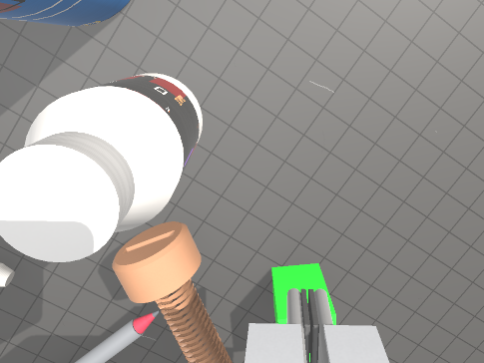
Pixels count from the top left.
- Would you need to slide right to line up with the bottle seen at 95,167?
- No.
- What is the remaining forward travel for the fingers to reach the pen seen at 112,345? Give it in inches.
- 2.6 inches.
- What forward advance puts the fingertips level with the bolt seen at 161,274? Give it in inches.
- 1.5 inches.
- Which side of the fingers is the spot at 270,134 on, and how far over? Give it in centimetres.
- 1.4 centimetres to the left.
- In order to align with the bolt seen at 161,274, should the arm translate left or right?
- Left.
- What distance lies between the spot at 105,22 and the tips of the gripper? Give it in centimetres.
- 15.1 centimetres.
